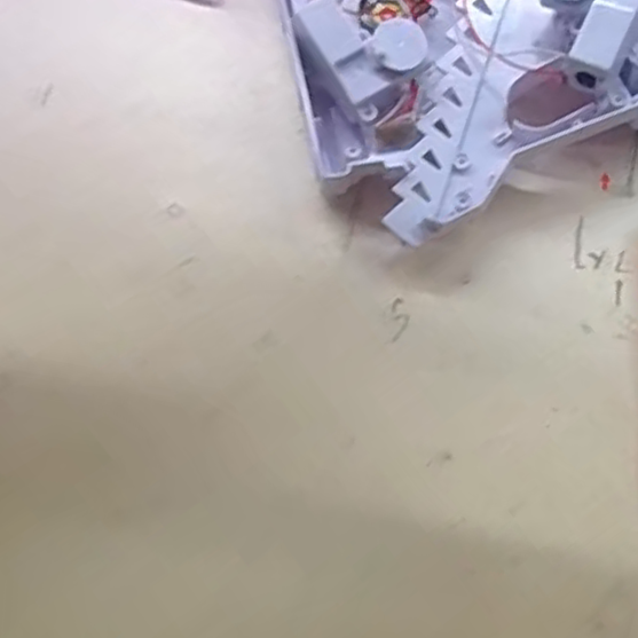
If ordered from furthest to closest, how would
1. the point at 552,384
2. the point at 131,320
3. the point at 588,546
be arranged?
1. the point at 131,320
2. the point at 552,384
3. the point at 588,546

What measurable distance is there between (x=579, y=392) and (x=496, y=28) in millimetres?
163

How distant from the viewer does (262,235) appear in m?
0.34

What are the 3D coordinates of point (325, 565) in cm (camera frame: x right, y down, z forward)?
(0.3, 9.8, 29.1)

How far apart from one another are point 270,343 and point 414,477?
84mm

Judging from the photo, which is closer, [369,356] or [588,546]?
[588,546]

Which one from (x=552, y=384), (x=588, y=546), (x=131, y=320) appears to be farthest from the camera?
(x=131, y=320)

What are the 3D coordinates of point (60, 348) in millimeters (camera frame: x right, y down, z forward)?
(-107, 14, 337)

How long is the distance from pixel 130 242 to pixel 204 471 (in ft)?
0.36

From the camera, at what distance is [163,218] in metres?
0.35

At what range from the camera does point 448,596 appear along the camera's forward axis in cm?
28.0

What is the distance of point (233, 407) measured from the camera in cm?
31.8

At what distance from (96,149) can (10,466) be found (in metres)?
0.14

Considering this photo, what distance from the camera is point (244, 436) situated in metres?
0.31

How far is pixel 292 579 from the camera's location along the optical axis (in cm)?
29.2

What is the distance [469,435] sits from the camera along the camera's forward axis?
0.30 metres

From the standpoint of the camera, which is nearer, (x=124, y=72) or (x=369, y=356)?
(x=369, y=356)

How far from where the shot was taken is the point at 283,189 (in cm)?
34.8

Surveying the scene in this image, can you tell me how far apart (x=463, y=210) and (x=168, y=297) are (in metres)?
0.13

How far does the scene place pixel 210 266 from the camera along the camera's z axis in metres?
0.34

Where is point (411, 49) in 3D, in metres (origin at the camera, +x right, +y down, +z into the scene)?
(0.040, -0.111, 0.315)

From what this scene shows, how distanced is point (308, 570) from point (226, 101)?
21.5 cm
